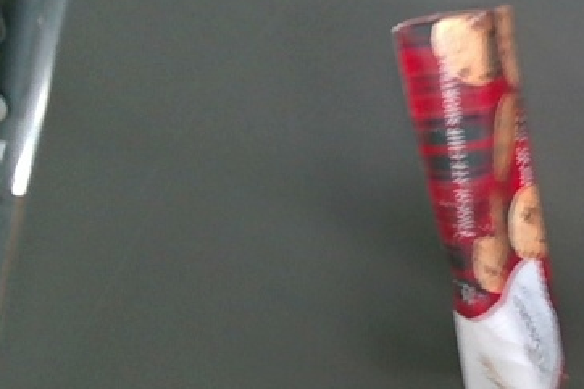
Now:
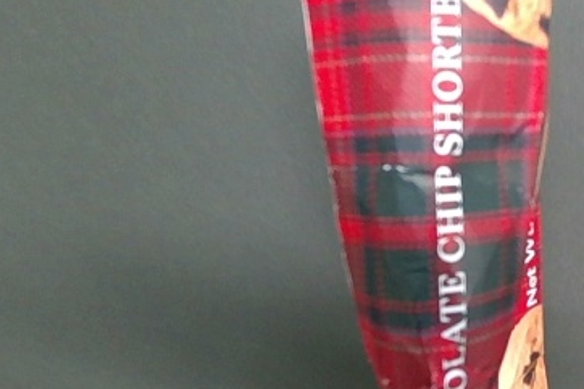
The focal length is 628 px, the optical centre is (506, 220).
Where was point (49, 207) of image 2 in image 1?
[282, 122]
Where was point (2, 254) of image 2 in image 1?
[263, 144]
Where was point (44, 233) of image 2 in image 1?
[280, 134]
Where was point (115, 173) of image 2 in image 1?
[311, 106]
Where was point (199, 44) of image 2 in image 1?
[347, 42]
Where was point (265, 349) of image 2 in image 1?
[381, 194]
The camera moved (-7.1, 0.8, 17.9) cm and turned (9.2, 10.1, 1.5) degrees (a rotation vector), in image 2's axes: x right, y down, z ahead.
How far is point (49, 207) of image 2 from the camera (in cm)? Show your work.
Match in image 1: (282, 122)
Lens distortion: small
With the camera's turn undone = (282, 122) rotated by (-9.2, -10.1, -1.5) degrees = (149, 228)
Shift in x = 149 - 49 = 100 px
Pixels from centre = 149 - 506 = -357 px
Depth = (focal length * move right - pixels from centre * move ahead) / shift = (628 * (-7.1) - (-357) * 17.9) / 100 = (-4458.8 - (-6390.3)) / 100 = 1931.5 / 100 = 19.3 cm
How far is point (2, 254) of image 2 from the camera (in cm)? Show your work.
Match in image 1: (263, 144)
Lens distortion: small
With the camera's turn undone = (263, 144) rotated by (-9.2, -10.1, -1.5) degrees = (126, 252)
Shift in x = 126 - 2 = 124 px
Pixels from centre = 126 - 506 = -380 px
Depth = (focal length * move right - pixels from centre * move ahead) / shift = (628 * (-7.1) - (-380) * 17.9) / 124 = (-4458.8 - (-6802)) / 124 = 2343.2 / 124 = 18.9 cm
